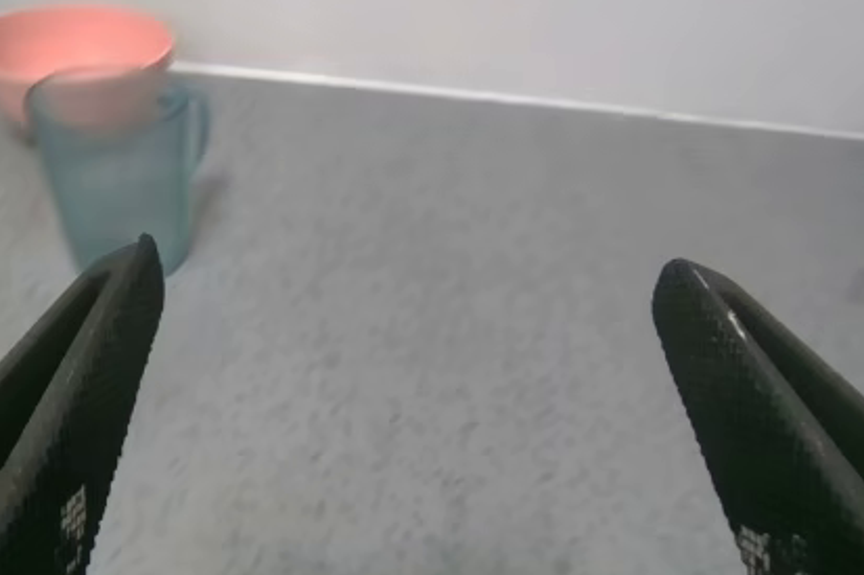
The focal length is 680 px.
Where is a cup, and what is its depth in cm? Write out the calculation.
Location: (120, 143)
Endpoints: (45, 167), (194, 174)
Span in pixels = √((194 - 45)² + (174 - 167)²) = 149 px
Actual span ≈ 7.9 cm
Depth = focal length · actual span / span in pixels = 680 · 7.9 / 149 = 36.1 cm
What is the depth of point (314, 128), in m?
0.593
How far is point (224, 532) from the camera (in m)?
0.301
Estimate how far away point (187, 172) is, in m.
0.393
